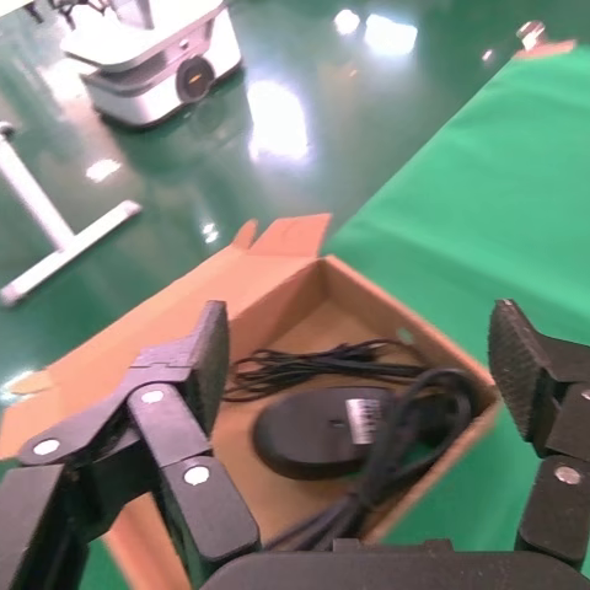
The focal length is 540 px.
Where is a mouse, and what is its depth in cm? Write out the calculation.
Pixel: (317, 432)
Edges: (323, 387), (323, 478)
Size in pixels = 478 - 387 = 91 px
True size: about 6.2 cm
Depth = focal length * true size / size in pixels = 540 * 6.2 / 91 = 36.8 cm
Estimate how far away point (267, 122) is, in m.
2.121
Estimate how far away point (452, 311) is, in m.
0.443
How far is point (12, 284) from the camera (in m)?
1.618
